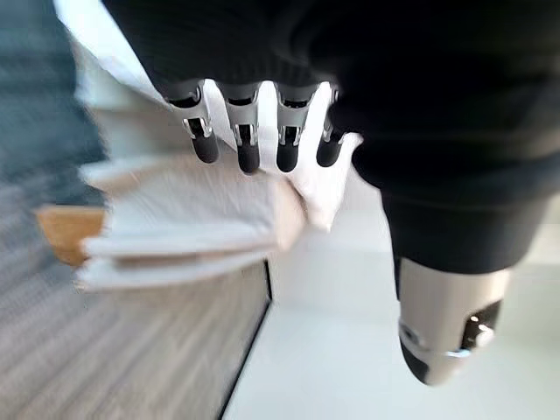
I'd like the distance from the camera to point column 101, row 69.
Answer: approx. 0.383 m
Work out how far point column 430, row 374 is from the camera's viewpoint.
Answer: approx. 0.105 m
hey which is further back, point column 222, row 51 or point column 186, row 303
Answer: point column 186, row 303
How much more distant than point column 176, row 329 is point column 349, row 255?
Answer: approx. 0.527 m
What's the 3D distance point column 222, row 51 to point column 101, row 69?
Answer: approx. 0.437 m
